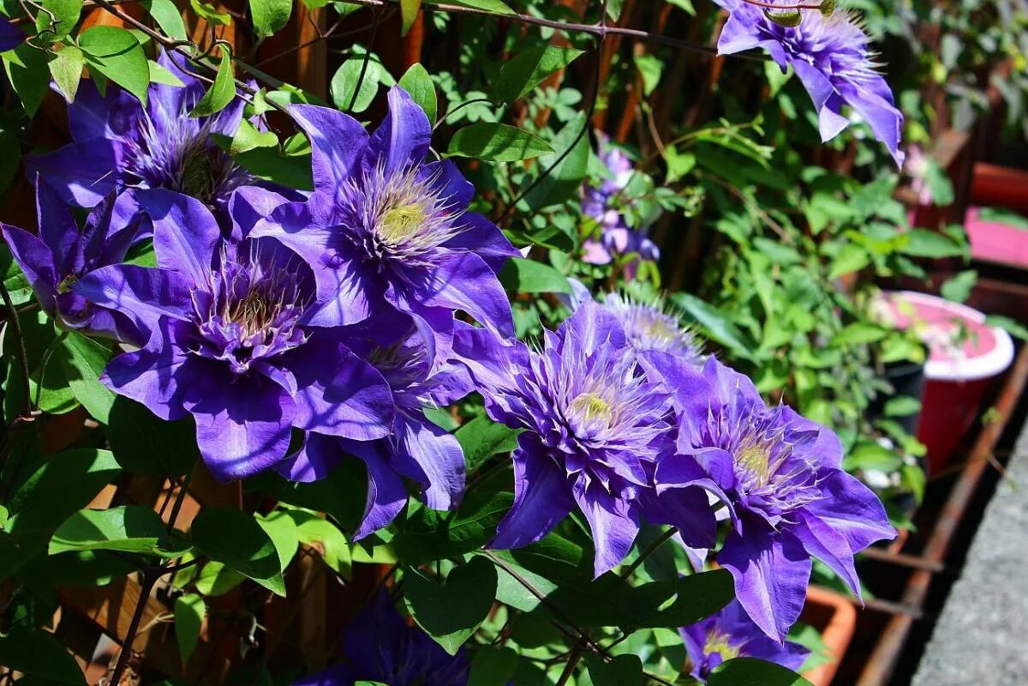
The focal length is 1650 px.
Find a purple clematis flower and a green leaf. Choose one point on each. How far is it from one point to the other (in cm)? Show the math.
Purple clematis flower: at (235, 345), depth ≈ 67.9 cm
Green leaf: at (113, 532), depth ≈ 71.5 cm
Difference across the image ≈ 10.0 cm
Depth difference = 71.5 − 67.9 = 3.6 cm
Total distance = √(difference across the image² + depth difference²) = √(10.0² + 3.6²) = 10.6 cm
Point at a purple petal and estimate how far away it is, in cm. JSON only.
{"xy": [768, 577], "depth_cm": 72.4}
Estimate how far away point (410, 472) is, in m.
0.724
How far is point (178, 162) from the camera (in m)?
0.777
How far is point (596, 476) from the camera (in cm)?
73.5
